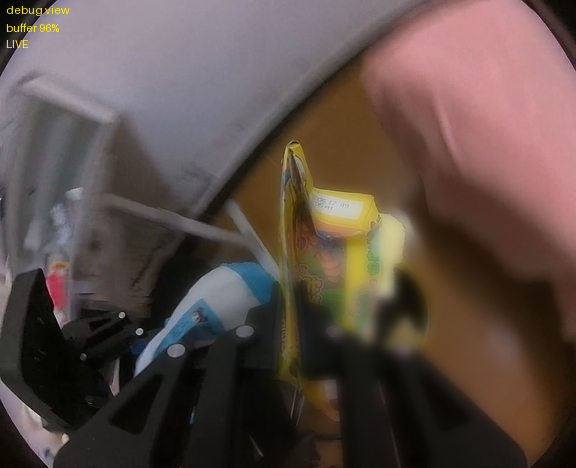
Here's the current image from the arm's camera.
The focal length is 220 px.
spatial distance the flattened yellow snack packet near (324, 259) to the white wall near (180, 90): 28.7 in
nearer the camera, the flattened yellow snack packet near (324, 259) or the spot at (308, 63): The flattened yellow snack packet near (324, 259)
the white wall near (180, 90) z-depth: 20.9 in
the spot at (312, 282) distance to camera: 4.9 in
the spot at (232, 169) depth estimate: 36.1 in
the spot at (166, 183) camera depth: 30.6 in
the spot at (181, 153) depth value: 28.6 in
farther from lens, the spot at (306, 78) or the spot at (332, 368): The spot at (306, 78)
